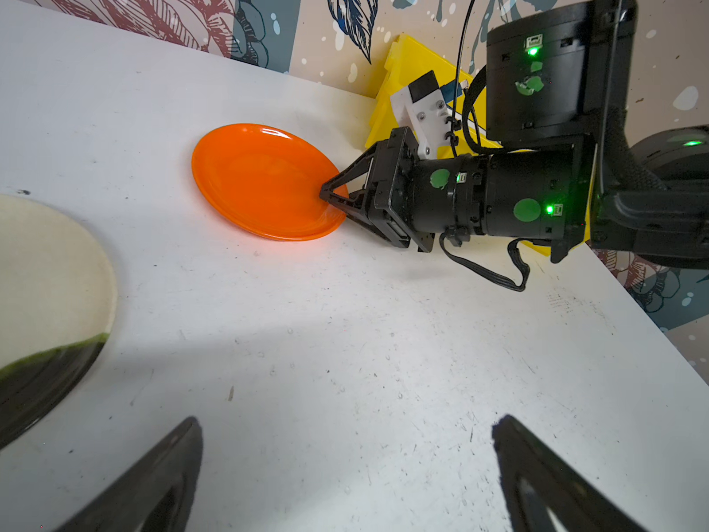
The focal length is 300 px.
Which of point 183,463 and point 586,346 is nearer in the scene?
point 183,463

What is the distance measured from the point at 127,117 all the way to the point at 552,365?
498mm

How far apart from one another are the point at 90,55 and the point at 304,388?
380 mm

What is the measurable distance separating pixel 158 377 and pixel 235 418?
0.051m

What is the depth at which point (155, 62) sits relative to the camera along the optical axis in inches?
13.18

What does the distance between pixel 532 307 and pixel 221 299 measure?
0.368 metres

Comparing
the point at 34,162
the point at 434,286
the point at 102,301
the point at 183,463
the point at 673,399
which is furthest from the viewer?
the point at 673,399

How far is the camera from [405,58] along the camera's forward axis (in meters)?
0.505

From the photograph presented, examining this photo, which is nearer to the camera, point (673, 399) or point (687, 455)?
point (687, 455)

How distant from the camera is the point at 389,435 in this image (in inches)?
8.51

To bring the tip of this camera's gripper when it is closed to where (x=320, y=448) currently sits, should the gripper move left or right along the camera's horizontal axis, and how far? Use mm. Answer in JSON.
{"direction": "left", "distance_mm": 20}

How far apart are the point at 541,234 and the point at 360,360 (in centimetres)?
15.3

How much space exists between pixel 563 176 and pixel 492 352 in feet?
0.609

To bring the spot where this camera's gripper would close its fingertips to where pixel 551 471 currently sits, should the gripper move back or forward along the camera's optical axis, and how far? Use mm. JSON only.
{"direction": "back", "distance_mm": 23}

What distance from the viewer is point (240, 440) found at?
6.90 inches

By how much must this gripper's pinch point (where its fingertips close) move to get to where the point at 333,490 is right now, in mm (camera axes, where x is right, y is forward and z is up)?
(-11, 86, -78)

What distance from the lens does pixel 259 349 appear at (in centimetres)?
20.9

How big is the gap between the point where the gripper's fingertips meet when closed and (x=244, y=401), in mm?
117

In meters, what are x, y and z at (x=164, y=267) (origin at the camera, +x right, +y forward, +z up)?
(-0.137, 0.211, -0.001)

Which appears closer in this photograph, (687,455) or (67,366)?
(67,366)

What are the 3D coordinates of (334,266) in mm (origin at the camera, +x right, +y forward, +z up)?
(-19, 281, 0)

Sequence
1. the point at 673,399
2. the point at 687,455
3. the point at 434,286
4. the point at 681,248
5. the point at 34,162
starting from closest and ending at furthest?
the point at 681,248, the point at 34,162, the point at 434,286, the point at 687,455, the point at 673,399

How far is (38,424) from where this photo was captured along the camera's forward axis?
0.144 m

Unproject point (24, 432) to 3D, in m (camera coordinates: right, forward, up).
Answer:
(-0.150, 0.133, -0.071)

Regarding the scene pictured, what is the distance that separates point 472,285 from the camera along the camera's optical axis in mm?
359

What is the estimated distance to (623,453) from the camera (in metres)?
0.310

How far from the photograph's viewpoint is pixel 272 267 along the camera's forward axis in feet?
0.823
